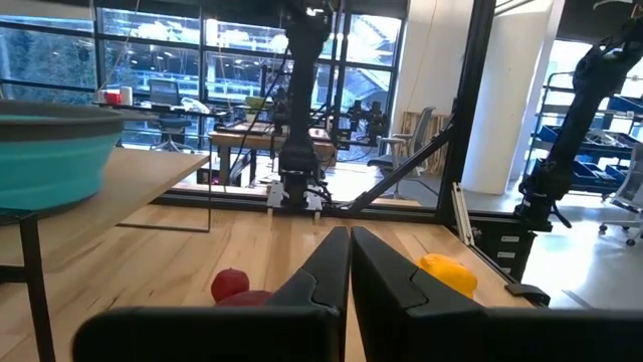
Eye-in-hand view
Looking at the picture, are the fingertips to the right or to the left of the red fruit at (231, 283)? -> right
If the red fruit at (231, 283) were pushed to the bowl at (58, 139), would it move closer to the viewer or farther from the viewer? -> closer
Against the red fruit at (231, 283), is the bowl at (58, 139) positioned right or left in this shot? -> left
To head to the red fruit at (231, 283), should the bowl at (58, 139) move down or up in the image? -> down
